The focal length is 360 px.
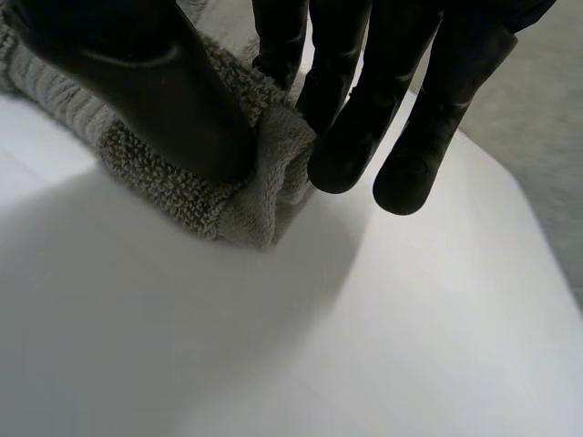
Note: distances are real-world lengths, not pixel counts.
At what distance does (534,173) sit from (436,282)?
42.4cm

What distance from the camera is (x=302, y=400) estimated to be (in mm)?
149

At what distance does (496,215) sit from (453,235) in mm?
142

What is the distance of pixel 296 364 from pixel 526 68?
54.4 centimetres

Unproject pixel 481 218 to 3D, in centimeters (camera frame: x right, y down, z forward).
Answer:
(20.3, 0.3, 37.6)

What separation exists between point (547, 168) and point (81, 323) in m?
0.639

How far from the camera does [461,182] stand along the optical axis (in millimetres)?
399

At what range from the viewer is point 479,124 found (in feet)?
1.794

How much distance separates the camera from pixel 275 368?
149mm

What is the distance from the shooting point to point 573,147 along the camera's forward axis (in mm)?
519

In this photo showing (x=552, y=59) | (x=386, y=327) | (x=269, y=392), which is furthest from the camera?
(x=552, y=59)

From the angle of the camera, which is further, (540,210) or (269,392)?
(540,210)

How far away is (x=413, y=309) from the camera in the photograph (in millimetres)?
222

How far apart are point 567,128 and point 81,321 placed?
0.633m

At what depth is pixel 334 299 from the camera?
18.8cm

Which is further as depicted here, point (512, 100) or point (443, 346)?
point (512, 100)

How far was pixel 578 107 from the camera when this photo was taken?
19.50 inches

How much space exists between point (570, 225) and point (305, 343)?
1.981 feet

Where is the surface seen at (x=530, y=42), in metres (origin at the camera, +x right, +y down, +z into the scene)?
(0.327, -0.234, 0.480)

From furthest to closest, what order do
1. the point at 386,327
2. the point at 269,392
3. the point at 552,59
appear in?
the point at 552,59 > the point at 386,327 > the point at 269,392

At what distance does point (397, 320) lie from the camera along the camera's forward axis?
0.210 meters

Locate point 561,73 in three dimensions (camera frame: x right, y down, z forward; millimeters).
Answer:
(372, -194, 484)

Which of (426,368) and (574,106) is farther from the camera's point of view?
(574,106)
